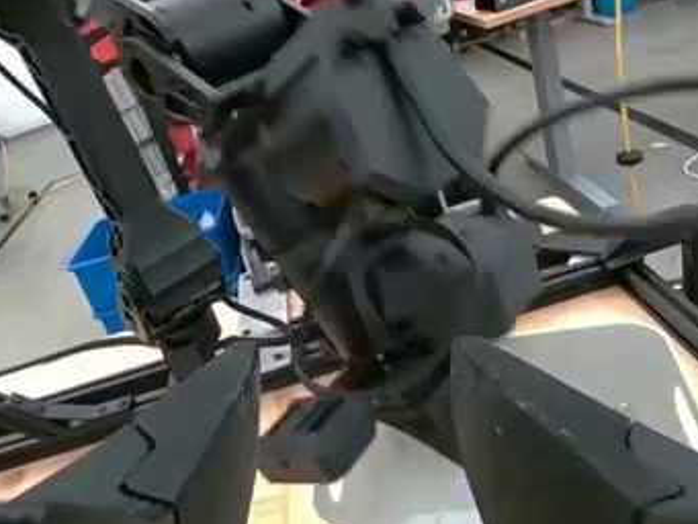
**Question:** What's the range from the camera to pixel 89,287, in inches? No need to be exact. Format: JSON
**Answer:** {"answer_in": 82}

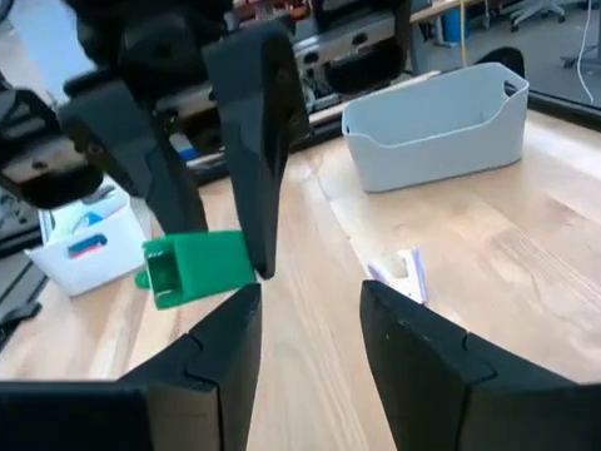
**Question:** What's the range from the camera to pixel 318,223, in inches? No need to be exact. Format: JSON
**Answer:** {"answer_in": 19}

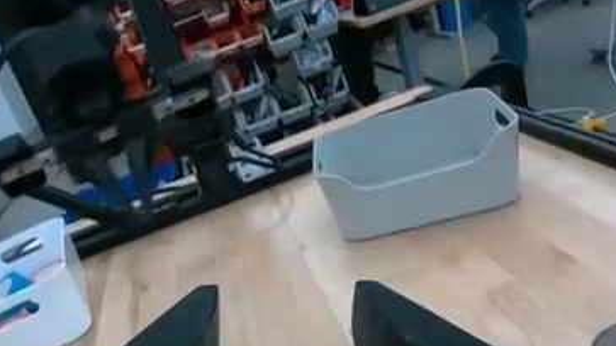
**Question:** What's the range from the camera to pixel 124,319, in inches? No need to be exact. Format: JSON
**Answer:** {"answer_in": 22}

